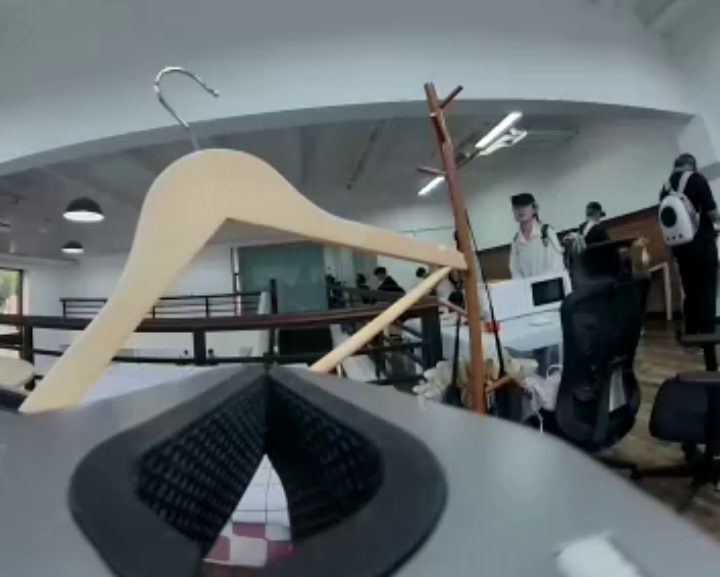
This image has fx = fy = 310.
### Estimate how far from the lens pixel column 478, row 47 is.
1.74 m.

### what is distance of the coat rack at pixel column 459, row 227 to the camera
0.84 m.

### How far from the camera would you say pixel column 429, row 145 is?
5.19 m.

### distance camera pixel column 482, row 182
6.31 m.

### How much depth separates pixel column 213, row 325 from pixel column 468, row 23?
0.25 m.

### Which is nearer to the camera, would you say: pixel column 149, row 325 or pixel column 519, row 374?
Pixel column 519, row 374.

